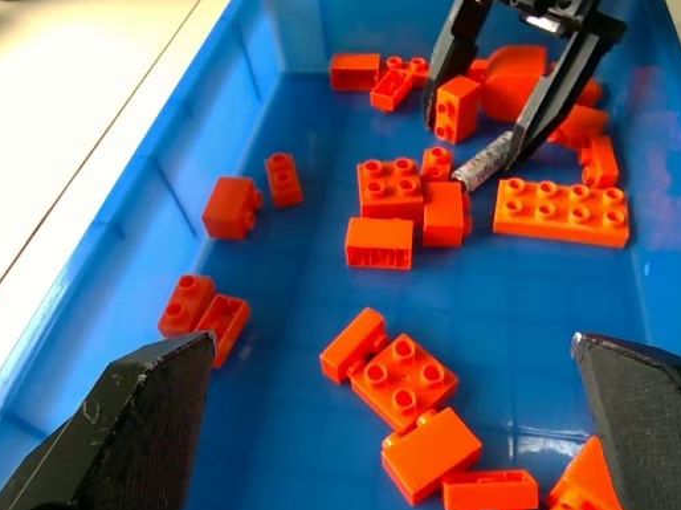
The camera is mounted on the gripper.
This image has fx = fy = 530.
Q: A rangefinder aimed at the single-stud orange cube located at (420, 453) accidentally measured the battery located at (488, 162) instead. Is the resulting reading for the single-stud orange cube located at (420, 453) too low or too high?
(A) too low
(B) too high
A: (B) too high
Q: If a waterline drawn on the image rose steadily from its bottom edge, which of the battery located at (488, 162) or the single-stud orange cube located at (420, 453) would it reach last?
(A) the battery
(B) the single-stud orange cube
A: (A) the battery
